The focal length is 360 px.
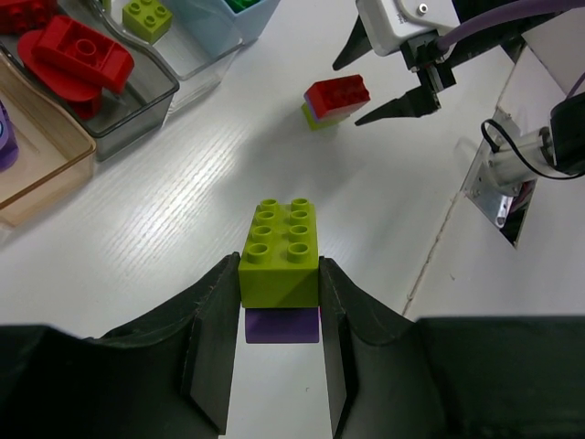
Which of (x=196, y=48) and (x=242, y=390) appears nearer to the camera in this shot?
(x=242, y=390)

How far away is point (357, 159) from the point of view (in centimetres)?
43.3

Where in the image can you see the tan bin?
[50, 169]

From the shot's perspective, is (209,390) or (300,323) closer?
(209,390)

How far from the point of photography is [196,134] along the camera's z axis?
348 millimetres

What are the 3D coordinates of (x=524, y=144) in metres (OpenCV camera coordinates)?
(0.316, -0.105, 0.491)

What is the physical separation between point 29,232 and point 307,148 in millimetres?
269

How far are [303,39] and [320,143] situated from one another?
0.443 ft

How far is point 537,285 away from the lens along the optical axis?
535mm

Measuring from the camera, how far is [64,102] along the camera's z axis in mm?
249

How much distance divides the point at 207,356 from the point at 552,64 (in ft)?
2.739

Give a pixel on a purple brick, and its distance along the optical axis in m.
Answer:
[281, 326], 0.146 m

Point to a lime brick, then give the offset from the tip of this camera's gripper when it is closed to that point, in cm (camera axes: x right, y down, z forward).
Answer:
[279, 246], offset (0.0, -0.7, 0.1)

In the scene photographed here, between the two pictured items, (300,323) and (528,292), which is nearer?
(300,323)

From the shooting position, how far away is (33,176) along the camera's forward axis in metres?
0.279

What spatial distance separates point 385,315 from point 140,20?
0.355m

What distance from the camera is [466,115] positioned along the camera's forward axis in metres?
0.553

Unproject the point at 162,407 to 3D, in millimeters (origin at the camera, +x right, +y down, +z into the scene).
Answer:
(-24, 33, 63)

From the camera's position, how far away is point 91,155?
250mm

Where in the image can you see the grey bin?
(152, 100)

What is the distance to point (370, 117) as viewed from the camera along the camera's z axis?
34.9 cm
